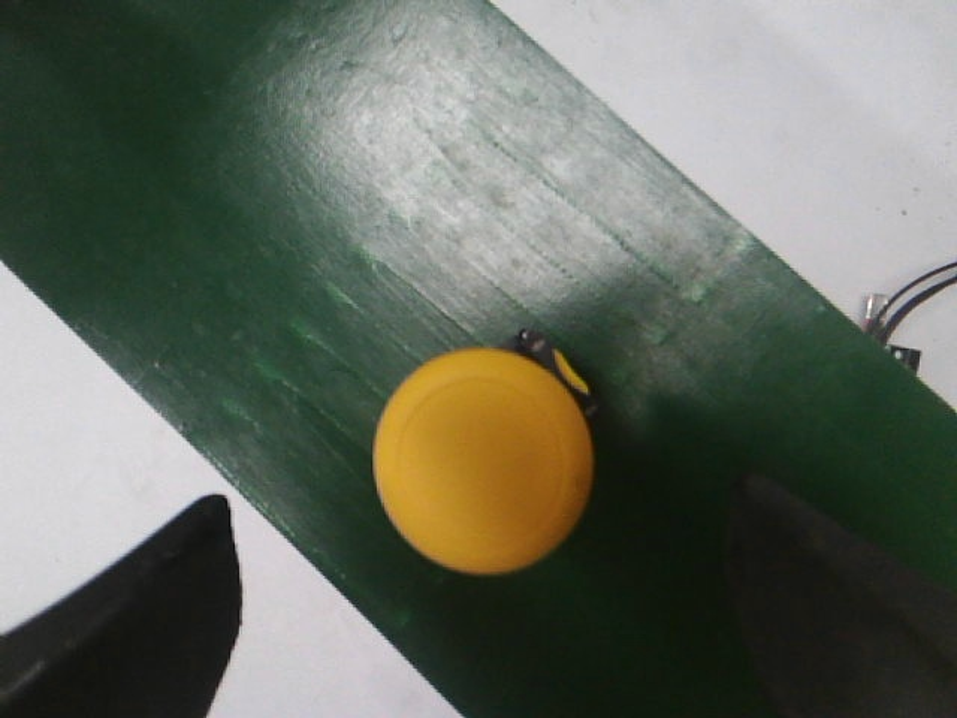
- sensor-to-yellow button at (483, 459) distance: 13.0 centimetres
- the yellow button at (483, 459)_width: 4.0 centimetres
